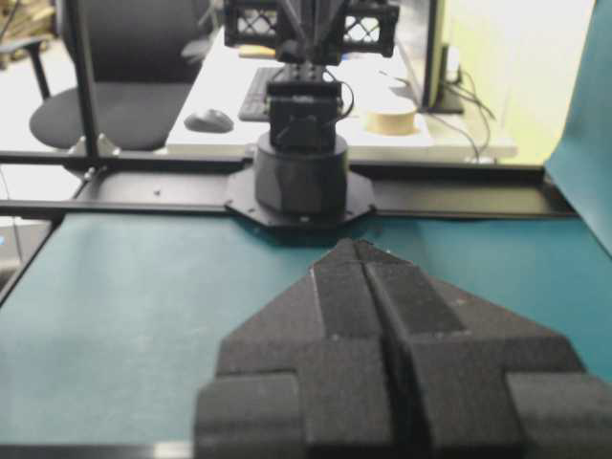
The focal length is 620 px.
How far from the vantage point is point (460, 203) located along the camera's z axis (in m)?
0.80

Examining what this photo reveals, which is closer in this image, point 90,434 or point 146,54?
point 90,434

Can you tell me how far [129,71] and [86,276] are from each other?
62.20 inches

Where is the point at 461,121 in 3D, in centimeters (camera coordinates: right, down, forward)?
(29.1, -21.4, 113.9)

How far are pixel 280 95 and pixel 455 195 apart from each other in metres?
0.30

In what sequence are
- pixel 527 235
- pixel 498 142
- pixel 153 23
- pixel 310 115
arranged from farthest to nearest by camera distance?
pixel 153 23
pixel 498 142
pixel 527 235
pixel 310 115

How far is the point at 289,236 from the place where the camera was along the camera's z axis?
733mm

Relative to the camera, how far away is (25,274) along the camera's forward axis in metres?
0.65

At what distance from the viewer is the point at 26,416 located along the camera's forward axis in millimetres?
482

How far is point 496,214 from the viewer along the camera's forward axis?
2.522 feet

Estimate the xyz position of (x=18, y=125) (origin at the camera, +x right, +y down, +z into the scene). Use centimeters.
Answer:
(-120.9, -48.1, 264.7)

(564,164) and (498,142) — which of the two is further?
(498,142)

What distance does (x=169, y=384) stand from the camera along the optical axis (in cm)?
52.1

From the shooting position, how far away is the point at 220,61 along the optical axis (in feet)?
4.72

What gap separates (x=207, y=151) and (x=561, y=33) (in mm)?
1030

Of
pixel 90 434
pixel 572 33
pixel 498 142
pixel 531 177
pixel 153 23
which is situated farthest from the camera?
pixel 153 23

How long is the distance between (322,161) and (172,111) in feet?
4.34

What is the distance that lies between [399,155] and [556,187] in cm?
26.7

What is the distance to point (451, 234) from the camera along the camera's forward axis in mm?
726

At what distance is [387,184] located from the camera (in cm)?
84.6

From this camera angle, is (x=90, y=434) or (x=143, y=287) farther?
(x=143, y=287)

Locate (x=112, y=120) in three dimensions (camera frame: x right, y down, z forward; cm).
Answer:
(-55.3, -34.2, 180.9)

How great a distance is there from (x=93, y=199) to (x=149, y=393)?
37.1 centimetres
